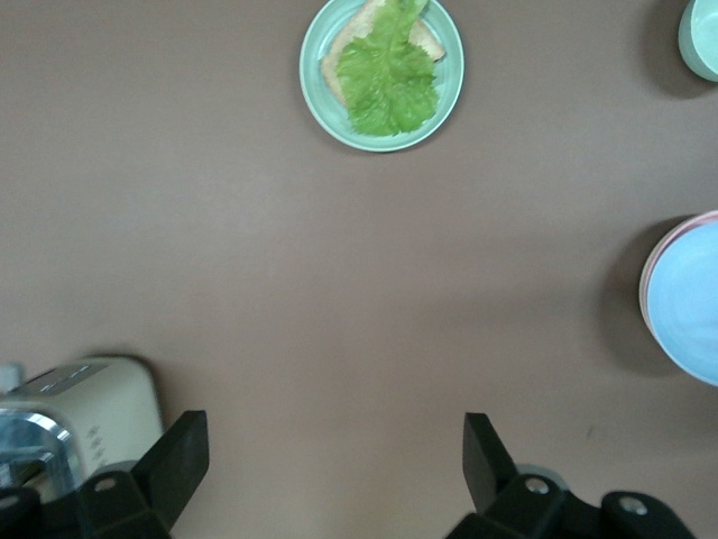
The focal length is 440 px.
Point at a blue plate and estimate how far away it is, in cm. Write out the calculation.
Location: (684, 277)
Edges: (682, 235), (682, 367)
Size in the image = 367 - 235 = 132 px
Actual size: about 16.6 cm
Depth = focal length * actual size / size in the image = 440 * 16.6 / 132 = 55.3 cm
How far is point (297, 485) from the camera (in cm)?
62.5
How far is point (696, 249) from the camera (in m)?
0.554
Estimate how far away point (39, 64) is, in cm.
55.8
